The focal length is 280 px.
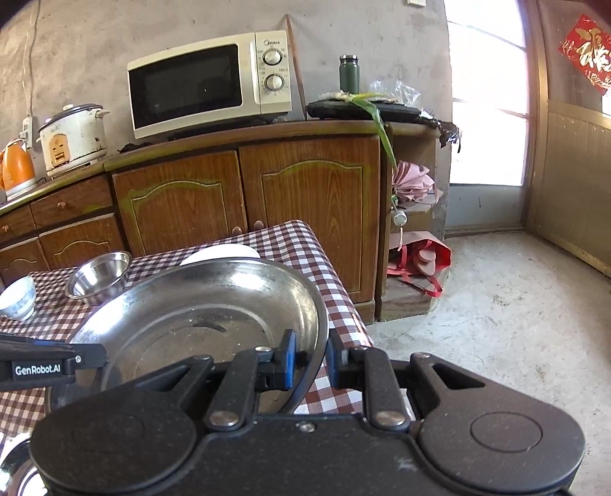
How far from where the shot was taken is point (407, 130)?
0.680 metres

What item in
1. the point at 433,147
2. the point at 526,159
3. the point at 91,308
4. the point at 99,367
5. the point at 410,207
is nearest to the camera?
the point at 99,367

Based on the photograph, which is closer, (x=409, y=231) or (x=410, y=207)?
(x=410, y=207)

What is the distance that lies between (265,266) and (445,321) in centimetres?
97.0

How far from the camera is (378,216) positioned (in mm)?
793

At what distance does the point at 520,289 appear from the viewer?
3.527 feet

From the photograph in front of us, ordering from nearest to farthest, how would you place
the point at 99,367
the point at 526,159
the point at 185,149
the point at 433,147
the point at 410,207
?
1. the point at 99,367
2. the point at 185,149
3. the point at 410,207
4. the point at 433,147
5. the point at 526,159

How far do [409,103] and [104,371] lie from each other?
1.176m

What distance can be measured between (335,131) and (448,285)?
2.871 ft

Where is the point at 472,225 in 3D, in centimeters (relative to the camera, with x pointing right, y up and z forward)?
(106.8, 26.8, 159.8)

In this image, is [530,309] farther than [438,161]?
No

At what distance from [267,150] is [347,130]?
0.205 meters

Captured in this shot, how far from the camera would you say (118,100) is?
0.867 metres

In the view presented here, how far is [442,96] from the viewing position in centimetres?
105.2

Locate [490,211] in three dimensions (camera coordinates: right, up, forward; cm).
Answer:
(123.0, 37.5, 158.2)

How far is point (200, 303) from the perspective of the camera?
20.6cm

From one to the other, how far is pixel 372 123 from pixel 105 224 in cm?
80.5

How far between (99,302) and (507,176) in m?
2.180

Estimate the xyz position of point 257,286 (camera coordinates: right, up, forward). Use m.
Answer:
(-0.035, -0.014, 0.204)

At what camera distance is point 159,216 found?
2.282 ft

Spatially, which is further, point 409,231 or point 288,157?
point 409,231

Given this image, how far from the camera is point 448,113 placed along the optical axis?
1.094 metres

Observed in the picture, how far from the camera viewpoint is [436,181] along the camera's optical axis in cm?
124.9
